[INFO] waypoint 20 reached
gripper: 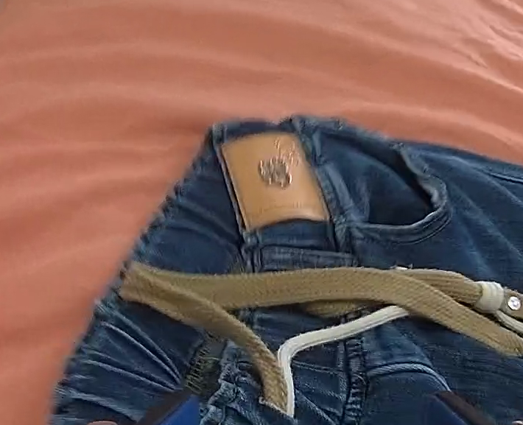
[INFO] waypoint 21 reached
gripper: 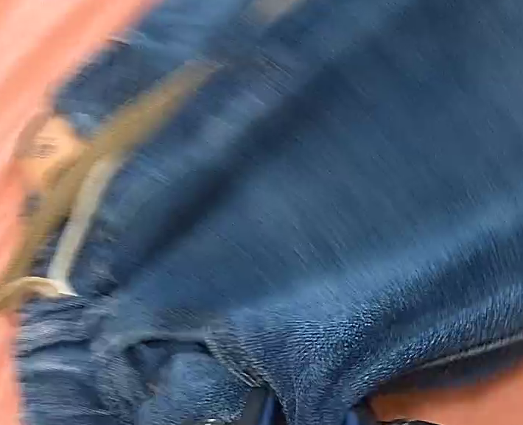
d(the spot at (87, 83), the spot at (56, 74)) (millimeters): 102
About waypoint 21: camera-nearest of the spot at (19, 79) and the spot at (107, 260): spot at (107, 260)
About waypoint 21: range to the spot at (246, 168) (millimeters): 251
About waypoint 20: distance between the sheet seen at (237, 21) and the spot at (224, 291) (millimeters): 313
